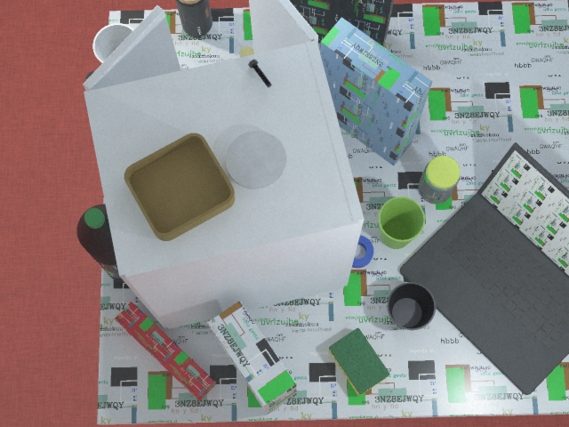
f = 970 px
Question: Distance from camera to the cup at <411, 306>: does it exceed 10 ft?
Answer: no

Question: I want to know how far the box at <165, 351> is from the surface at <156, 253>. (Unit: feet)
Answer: ~1.5 ft

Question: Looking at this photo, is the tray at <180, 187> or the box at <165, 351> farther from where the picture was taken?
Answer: the box

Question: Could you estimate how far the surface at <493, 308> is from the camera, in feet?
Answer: ~5.9 ft

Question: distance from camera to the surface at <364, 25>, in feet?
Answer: ~6.0 ft

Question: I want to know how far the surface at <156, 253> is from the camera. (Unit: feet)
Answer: ~4.5 ft

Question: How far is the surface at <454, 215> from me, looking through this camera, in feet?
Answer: ~6.1 ft

